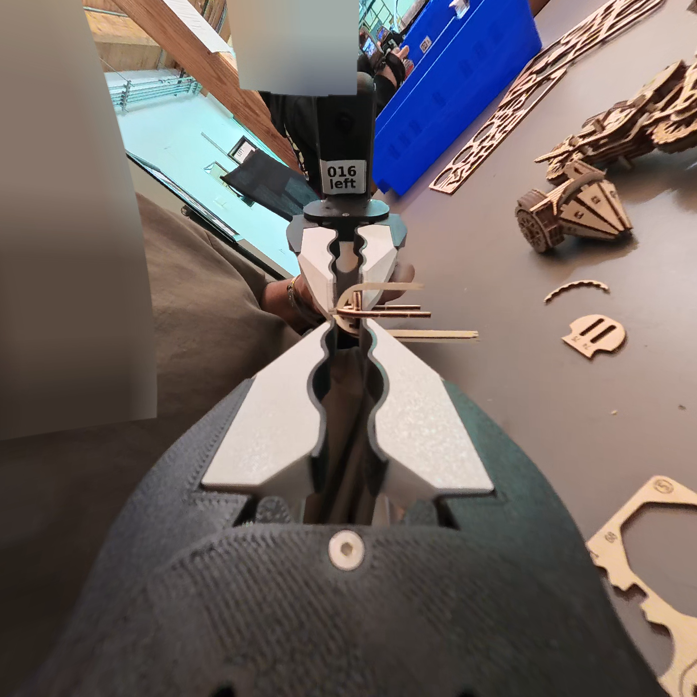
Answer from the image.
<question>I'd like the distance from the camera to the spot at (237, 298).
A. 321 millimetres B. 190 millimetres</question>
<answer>A</answer>
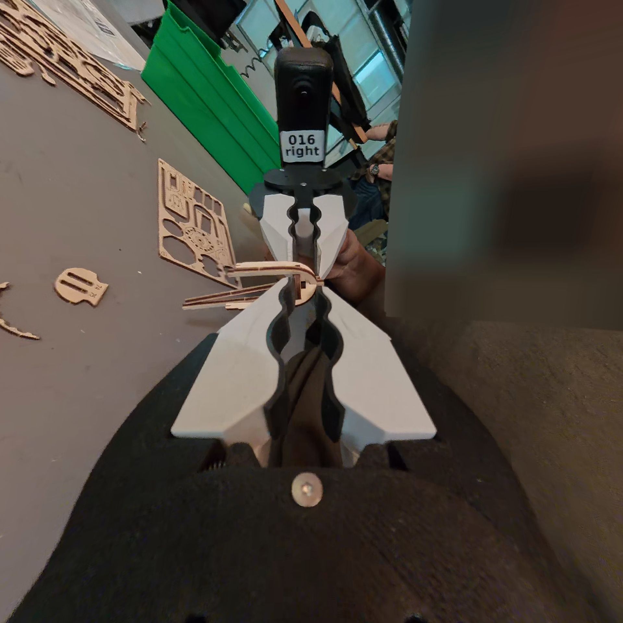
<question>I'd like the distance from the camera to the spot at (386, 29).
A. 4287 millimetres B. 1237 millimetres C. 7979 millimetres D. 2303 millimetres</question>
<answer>A</answer>
